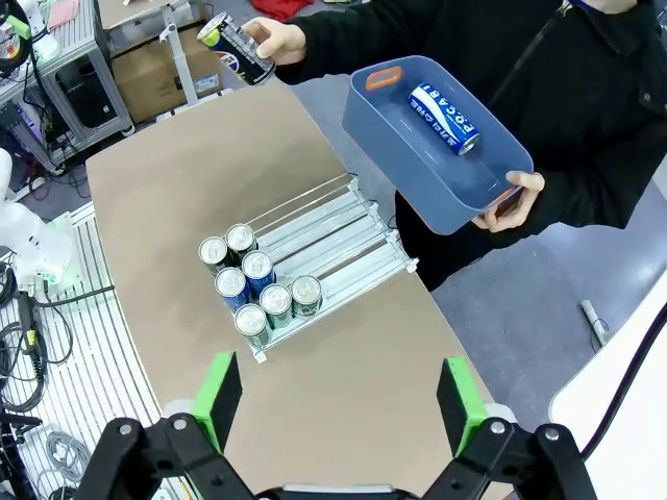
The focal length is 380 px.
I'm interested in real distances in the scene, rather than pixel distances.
distance between the spot at (x=405, y=125) and the spot at (x=44, y=483): 121.0 cm
distance between the spot at (x=591, y=110) and the spot at (x=181, y=213): 84.6 cm
distance between the spot at (x=380, y=188) and the spot at (x=483, y=176): 132.6 cm
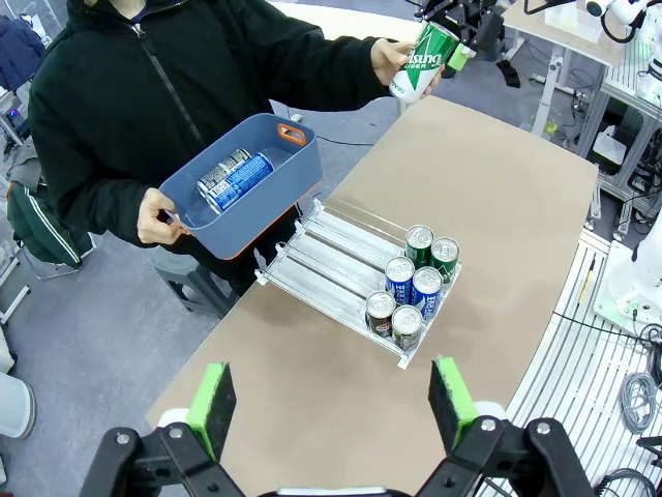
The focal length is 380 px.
distance between the spot at (x=190, y=28) and the spot at (x=317, y=339): 68.2 cm
distance between the spot at (x=159, y=404) and the spot at (x=317, y=48): 83.1 cm
distance between the spot at (x=392, y=182) and the spot at (x=202, y=34): 56.9 cm
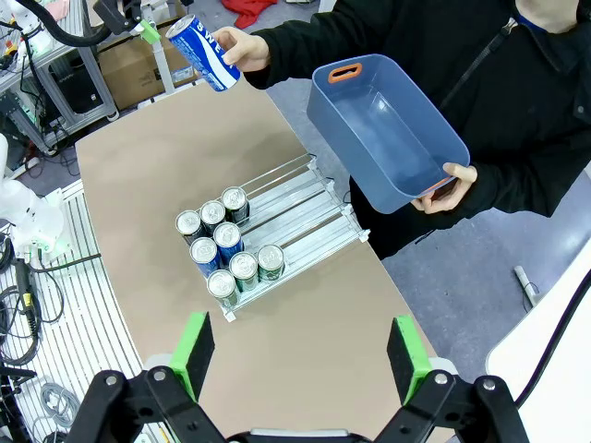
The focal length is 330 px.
distance between the spot at (x=306, y=209) and the spot at (x=373, y=320): 30.7 cm
distance between the spot at (x=235, y=401) and the spot at (x=468, y=233): 175.0 cm
distance between the spot at (x=229, y=79) and the spot at (x=570, y=292): 112.2 cm
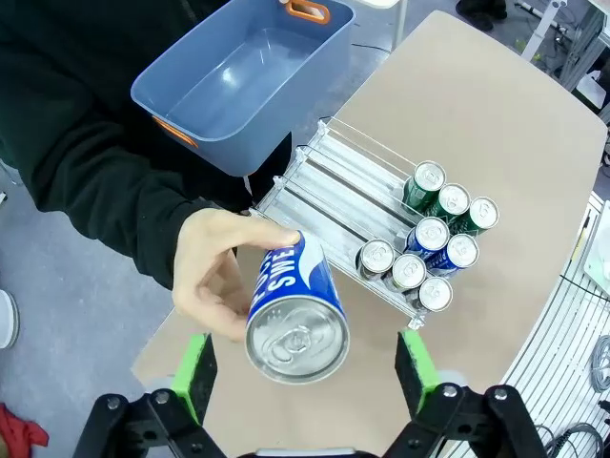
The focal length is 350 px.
distance between the spot at (x=192, y=281) and the spot at (x=476, y=302): 54.4 cm
distance between the spot at (x=588, y=120) and the spot at (x=41, y=380): 275.7 cm
distance between the spot at (x=87, y=335) and the spot at (x=479, y=262): 185.1 cm
